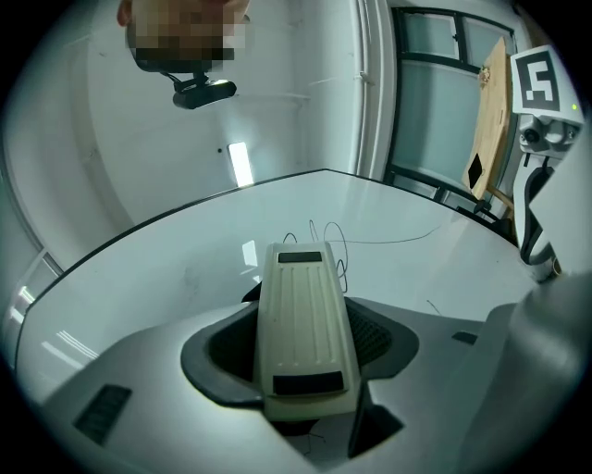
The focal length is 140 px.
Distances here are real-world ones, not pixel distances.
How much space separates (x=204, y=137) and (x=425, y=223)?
215.2 centimetres

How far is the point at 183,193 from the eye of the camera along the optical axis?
1468 millimetres

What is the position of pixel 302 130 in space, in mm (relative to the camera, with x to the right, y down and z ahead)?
(109, -1821, 2065)

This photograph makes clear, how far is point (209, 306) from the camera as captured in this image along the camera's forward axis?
0.349 ft

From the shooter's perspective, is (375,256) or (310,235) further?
(310,235)

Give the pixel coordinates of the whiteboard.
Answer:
(166, 278)

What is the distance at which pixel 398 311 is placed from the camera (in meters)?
0.067

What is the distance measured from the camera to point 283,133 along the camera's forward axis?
76.31 inches

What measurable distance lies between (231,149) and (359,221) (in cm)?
145.4

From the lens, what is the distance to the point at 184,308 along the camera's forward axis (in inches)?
3.97

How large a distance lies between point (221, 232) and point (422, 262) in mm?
291

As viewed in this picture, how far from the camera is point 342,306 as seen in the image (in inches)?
3.61

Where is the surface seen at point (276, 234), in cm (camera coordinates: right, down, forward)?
(-2.9, -0.1, 19.4)

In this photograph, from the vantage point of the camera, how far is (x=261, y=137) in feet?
5.841

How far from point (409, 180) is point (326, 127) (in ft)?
4.948

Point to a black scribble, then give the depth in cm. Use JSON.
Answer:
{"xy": [326, 236], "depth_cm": 19.3}

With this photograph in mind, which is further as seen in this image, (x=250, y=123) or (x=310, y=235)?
(x=250, y=123)

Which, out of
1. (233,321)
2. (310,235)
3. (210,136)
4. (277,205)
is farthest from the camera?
(210,136)

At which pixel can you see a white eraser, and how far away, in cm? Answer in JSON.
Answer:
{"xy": [303, 326], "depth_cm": 8.3}

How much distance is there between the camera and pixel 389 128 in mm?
1399
